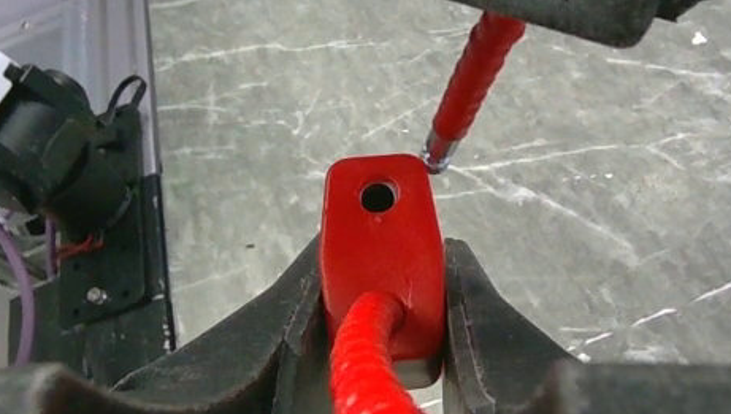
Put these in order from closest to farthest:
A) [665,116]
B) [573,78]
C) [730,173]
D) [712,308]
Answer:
[712,308] → [730,173] → [665,116] → [573,78]

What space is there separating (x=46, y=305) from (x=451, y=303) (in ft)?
1.695

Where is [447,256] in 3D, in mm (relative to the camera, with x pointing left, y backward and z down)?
(-15, -124, 9)

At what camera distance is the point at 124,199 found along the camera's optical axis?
56.2 cm

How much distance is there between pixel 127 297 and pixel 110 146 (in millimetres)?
145

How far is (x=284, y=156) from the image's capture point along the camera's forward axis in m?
0.557

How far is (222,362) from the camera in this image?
0.080 metres

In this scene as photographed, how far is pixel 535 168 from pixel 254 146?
0.757 ft

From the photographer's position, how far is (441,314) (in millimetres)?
103

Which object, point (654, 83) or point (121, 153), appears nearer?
point (654, 83)

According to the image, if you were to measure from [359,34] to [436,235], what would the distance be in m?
0.515

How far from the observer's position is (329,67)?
59.0 centimetres

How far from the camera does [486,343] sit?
84 mm

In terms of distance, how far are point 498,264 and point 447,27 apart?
0.222m

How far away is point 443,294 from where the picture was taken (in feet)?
0.344

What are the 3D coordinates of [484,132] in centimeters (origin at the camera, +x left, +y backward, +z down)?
(-9.0, -51.0, -5.6)

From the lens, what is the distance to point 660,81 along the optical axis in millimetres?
482

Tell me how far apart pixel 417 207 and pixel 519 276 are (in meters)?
0.351

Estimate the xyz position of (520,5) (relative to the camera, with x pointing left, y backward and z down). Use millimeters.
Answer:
(-15, -64, -19)

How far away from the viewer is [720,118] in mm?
455

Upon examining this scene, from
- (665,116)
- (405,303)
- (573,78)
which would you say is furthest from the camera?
(573,78)

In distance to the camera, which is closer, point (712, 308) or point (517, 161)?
point (712, 308)

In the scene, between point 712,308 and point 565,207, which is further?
point 565,207
